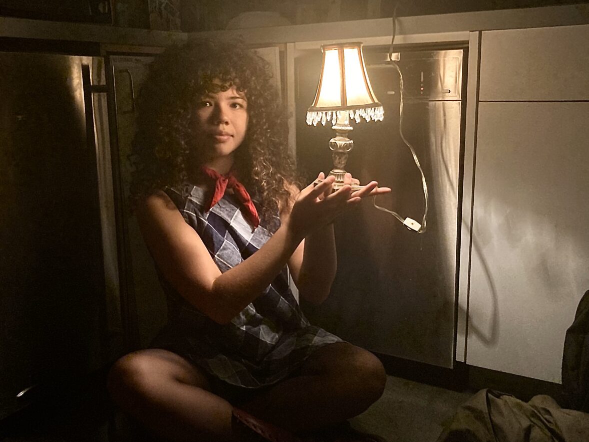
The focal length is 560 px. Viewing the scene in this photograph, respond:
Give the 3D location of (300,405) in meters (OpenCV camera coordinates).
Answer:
(0.01, 0.36, 1.08)

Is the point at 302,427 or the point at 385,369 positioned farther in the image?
the point at 385,369

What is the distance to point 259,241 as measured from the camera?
45.0 inches

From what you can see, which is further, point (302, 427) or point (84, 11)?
point (84, 11)

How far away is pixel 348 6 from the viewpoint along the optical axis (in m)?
1.56

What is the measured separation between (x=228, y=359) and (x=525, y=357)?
0.72m

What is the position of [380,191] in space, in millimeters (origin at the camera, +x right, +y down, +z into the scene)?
(152, -53, 1006)

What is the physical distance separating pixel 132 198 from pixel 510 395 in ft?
2.92

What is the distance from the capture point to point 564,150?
121cm

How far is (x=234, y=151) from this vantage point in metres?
1.17

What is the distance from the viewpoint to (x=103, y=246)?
140cm

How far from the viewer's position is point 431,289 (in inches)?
55.1

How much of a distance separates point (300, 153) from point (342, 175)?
0.43m

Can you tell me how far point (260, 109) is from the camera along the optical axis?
1.15 metres

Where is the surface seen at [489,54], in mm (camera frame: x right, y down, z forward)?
(421, -359, 1231)

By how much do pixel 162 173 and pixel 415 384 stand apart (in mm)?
846

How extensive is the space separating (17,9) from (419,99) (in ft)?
2.98

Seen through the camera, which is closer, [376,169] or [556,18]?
[556,18]

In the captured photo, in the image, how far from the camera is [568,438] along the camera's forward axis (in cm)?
103

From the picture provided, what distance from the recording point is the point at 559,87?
1.19 m

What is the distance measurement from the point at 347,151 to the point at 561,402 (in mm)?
825
